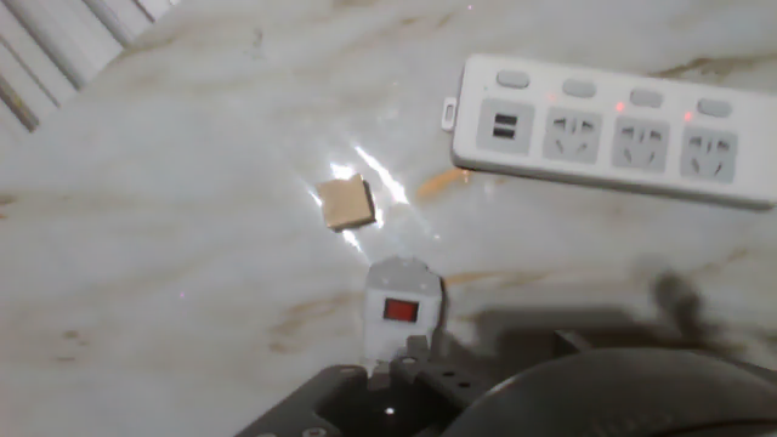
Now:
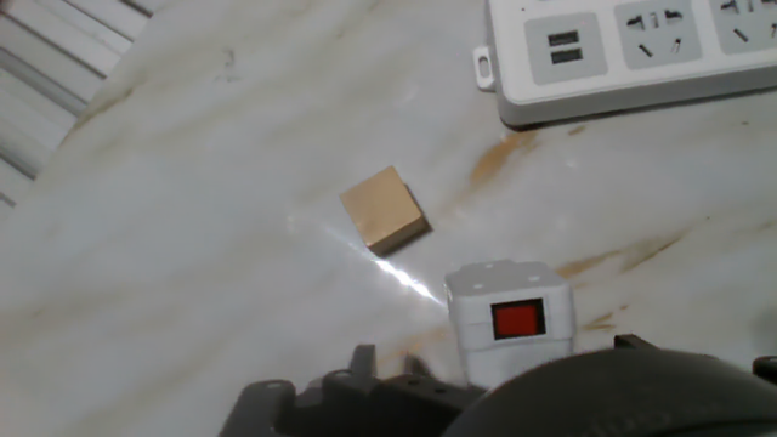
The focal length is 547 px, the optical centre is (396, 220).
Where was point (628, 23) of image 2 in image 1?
[554, 122]
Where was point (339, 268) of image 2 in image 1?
[302, 230]
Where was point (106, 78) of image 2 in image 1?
[153, 22]
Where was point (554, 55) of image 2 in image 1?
[495, 129]
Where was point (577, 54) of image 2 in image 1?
[511, 134]
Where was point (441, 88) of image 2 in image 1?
[414, 116]
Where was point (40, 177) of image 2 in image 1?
[83, 91]
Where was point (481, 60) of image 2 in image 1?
[449, 106]
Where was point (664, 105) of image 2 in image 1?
[566, 180]
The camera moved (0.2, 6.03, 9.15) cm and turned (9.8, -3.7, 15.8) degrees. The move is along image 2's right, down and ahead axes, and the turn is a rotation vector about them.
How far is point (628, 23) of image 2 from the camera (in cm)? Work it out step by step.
Same point in image 1: (554, 122)
Lens distortion: small
Corrected for the turn = (554, 122) rotated by (-9.8, 3.7, -15.8) degrees = (569, 171)
Shift in y = 171 - 23 = 148 px
Pixels from centre = 171 - 220 = -49 px
Depth = (focal length · move down - pixels from centre · move ahead) / shift = (547 · 6.03 - (-49) · 9.15) / 148 = (3298.41 - (-448.35)) / 148 = 3746.76 / 148 = 25.3 cm
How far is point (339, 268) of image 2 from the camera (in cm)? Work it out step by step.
Same point in image 1: (302, 230)
Lens distortion: small
Corrected for the turn = (302, 230) rotated by (-9.8, 3.7, -15.8) degrees = (355, 344)
Shift in y = 344 - 268 = 76 px
Pixels from centre = 344 - 220 = 124 px
Depth = (focal length · move down - pixels from centre · move ahead) / shift = (547 · 6.03 - 124 · 9.15) / 76 = (3298.41 - 1134.6) / 76 = 2163.81 / 76 = 28.5 cm
